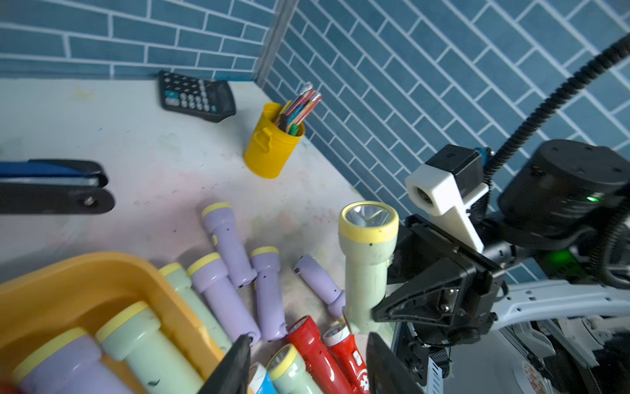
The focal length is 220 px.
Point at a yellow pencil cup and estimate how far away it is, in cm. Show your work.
Location: (272, 144)
Edge pixels: (254, 130), (291, 153)
Apparent size = √((291 - 254)² + (153 - 130)²) = 44 px
Real size ≈ 8.2 cm
Depth = focal length · real size / apparent size = 220 · 8.2 / 44 = 41.0 cm
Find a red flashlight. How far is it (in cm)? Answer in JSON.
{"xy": [305, 335], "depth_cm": 29.9}
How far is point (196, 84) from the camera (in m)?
0.497
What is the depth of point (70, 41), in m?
0.360
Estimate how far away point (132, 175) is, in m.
0.332
